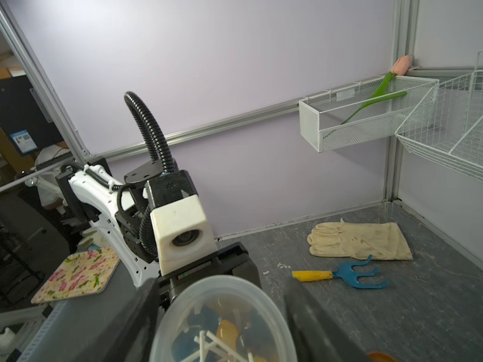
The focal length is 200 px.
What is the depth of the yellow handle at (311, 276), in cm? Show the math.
Real size ≈ 10.0 cm
Endpoints: (292, 276), (332, 276)
Apparent size = 332 − 292 = 40 px
Distance = focal length × real size ÷ apparent size = 200 × 10.0 ÷ 40 = 50.0 cm
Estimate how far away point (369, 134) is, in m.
0.503
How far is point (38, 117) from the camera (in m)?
0.705
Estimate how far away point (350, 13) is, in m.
0.540
